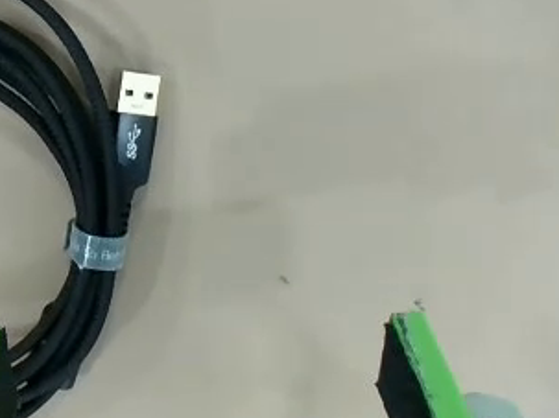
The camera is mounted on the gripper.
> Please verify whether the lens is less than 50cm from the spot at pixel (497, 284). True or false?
true
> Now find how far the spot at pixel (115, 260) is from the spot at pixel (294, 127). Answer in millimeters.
68mm
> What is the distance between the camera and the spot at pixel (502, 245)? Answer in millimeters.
225mm
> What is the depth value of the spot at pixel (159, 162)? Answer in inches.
8.1in
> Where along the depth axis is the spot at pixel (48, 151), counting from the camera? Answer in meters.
0.189m
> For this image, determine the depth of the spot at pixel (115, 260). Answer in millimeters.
193mm
